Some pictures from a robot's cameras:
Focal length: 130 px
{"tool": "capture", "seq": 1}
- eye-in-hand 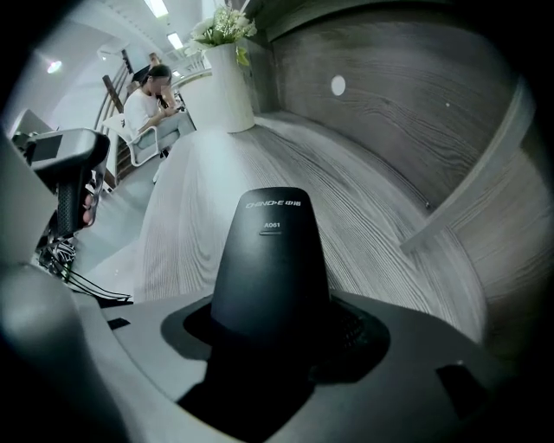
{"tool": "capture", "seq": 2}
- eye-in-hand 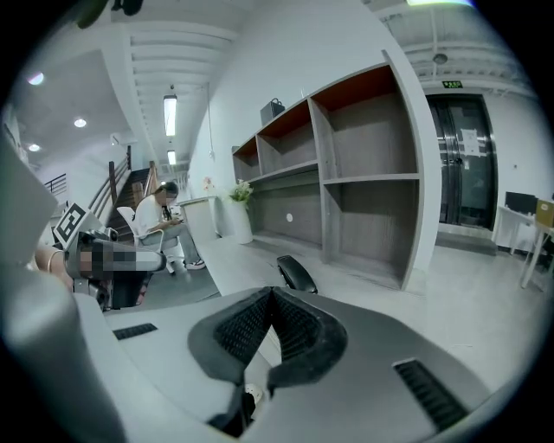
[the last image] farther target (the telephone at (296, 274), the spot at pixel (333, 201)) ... spot at pixel (333, 201)
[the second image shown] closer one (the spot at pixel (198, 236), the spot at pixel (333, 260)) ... spot at pixel (333, 260)
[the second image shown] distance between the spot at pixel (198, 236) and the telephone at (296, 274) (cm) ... 139
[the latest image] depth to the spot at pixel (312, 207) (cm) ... 57
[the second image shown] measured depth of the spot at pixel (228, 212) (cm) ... 149
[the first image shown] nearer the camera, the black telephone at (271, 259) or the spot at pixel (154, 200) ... black telephone at (271, 259)
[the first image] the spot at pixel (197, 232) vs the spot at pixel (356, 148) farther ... spot at pixel (356, 148)
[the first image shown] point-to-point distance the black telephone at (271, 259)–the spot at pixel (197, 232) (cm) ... 11
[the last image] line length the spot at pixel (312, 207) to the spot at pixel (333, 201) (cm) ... 17
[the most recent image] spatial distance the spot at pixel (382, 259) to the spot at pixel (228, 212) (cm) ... 147
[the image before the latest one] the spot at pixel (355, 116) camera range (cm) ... 20
